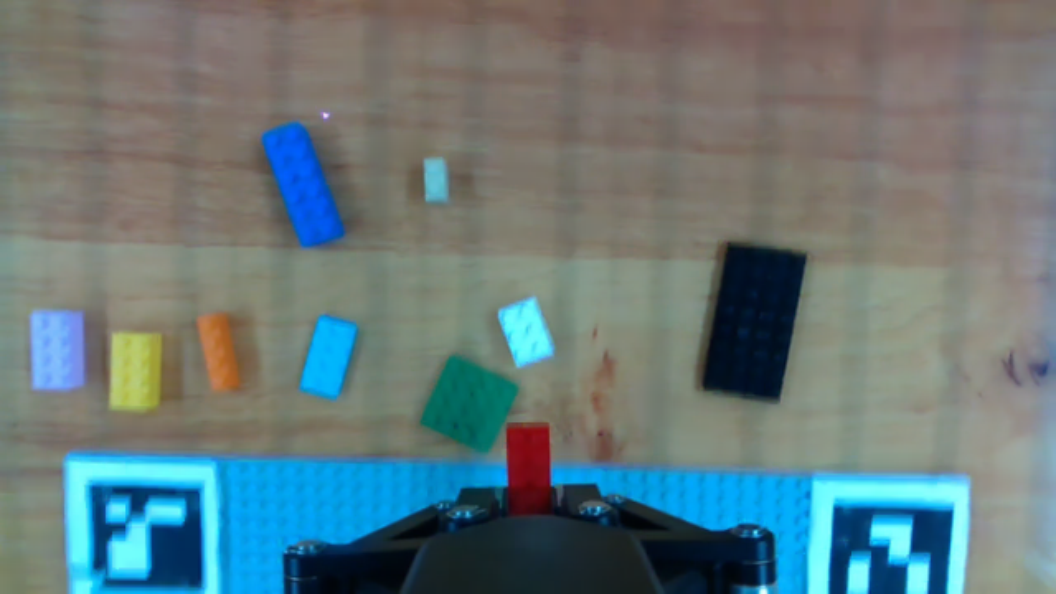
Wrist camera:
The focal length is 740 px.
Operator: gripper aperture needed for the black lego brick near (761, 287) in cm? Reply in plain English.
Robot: The span of the black lego brick near (761, 287) from edge to edge is 3.2 centimeters.
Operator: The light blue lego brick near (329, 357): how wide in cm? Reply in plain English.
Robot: The light blue lego brick near (329, 357) measures 1.9 centimeters across.
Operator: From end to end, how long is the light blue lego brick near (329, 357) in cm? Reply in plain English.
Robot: Measured end to end, the light blue lego brick near (329, 357) is approximately 3.3 centimeters.
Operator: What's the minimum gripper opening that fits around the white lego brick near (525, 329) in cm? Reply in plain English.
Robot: From the image, the width of the white lego brick near (525, 329) is estimated at 1.7 centimeters.
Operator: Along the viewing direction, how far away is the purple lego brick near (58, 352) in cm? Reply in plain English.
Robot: From the look of it, the purple lego brick near (58, 352) is 31.4 centimeters from the camera.
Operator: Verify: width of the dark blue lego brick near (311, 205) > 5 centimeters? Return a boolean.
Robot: False
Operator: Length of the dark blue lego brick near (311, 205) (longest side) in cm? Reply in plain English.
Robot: At full length, the dark blue lego brick near (311, 205) measures close to 5.0 centimeters.
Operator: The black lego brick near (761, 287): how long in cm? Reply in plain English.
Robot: The maximum extent of the black lego brick near (761, 287) is roughly 6.1 centimeters.
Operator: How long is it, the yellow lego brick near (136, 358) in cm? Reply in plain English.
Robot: The longest visible dimension of the yellow lego brick near (136, 358) is 3.2 centimeters.
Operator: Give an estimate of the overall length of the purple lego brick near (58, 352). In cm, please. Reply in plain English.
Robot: Taking its longest dimension, the purple lego brick near (58, 352) measures about 3.5 centimeters.
